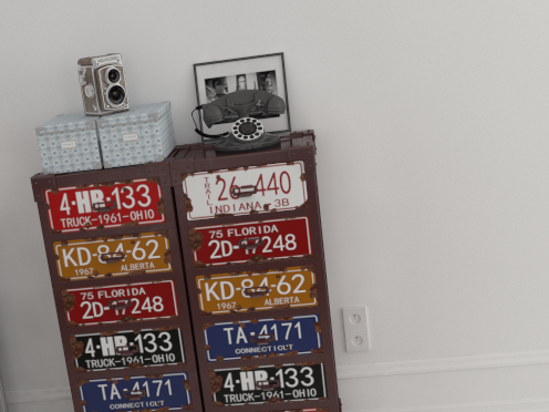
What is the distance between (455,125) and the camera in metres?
2.80

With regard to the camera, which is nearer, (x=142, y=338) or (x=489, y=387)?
(x=142, y=338)

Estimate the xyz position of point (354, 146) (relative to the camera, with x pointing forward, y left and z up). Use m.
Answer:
(2.82, -0.22, 0.16)

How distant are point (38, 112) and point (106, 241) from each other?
49 cm

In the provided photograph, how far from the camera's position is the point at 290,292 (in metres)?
2.63

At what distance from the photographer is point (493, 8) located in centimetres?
273

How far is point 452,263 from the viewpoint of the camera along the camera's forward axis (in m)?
2.89

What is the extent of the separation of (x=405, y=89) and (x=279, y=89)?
0.35 m

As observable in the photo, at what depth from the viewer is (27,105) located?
112 inches

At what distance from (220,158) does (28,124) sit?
2.16 ft

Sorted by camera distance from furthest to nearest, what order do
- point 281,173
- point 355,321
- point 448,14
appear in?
point 355,321 → point 448,14 → point 281,173

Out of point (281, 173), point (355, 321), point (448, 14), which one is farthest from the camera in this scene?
point (355, 321)

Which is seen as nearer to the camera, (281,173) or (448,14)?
(281,173)

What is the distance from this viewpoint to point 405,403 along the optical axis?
2.99 meters

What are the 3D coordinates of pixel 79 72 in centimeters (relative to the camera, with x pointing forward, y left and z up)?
(266, 53, 36)

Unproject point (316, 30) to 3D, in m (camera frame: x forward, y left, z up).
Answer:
(2.76, -0.11, 0.48)

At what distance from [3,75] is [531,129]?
1492 millimetres

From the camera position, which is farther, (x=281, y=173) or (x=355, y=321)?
(x=355, y=321)

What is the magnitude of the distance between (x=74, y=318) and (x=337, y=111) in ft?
3.06

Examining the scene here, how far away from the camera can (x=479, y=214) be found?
285 centimetres

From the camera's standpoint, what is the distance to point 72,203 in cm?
260

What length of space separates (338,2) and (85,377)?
4.09 ft

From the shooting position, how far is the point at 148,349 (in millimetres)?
2685
